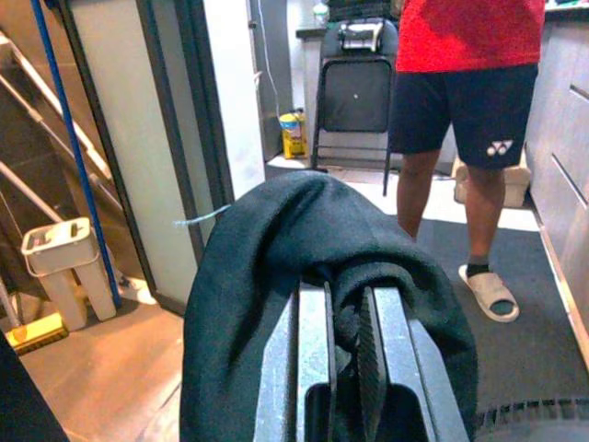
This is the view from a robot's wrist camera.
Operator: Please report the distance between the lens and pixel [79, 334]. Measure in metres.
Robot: 1.215 metres
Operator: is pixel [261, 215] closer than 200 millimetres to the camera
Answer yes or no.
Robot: yes
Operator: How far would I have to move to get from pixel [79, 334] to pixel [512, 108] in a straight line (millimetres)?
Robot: 1430 millimetres
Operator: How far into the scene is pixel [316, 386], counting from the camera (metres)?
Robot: 0.068 metres
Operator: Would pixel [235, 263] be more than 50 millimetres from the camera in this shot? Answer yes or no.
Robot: yes
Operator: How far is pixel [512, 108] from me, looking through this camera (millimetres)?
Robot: 922 millimetres
